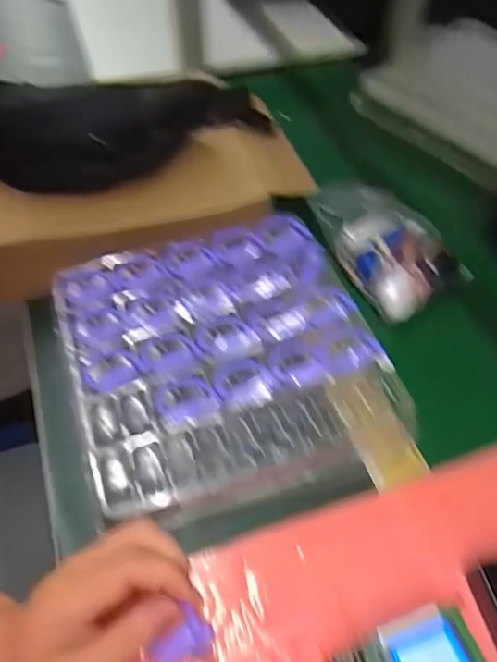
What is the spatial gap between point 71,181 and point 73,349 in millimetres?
183

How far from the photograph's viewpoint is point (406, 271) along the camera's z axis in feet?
1.754

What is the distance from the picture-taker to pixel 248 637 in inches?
14.70

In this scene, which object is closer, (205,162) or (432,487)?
(432,487)

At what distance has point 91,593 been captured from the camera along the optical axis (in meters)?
0.320

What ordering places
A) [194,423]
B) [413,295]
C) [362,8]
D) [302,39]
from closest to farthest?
[194,423] < [413,295] < [302,39] < [362,8]

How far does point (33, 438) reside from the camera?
1247 mm

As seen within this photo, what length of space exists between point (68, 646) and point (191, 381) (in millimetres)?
198

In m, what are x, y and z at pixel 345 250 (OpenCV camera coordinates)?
(0.102, -0.085, 0.574)

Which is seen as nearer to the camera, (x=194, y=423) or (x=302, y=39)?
(x=194, y=423)

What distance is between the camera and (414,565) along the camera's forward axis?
39.9 centimetres

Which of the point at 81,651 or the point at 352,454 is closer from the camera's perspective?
the point at 81,651

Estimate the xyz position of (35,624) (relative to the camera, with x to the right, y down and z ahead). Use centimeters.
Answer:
(-12.6, 17.4, 32.6)

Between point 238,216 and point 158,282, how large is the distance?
115mm

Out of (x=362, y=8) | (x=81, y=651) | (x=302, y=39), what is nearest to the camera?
(x=81, y=651)

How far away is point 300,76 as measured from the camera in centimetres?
80.5

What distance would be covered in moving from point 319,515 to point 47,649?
0.208 m

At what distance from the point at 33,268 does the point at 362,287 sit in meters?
0.335

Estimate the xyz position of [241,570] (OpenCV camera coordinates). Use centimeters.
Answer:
(-0.5, 17.5, 40.3)

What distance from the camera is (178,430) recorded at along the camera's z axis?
0.421 m

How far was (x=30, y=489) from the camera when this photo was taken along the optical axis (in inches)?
48.26

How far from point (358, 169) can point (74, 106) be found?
41.0cm

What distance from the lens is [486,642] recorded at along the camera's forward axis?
33.0cm
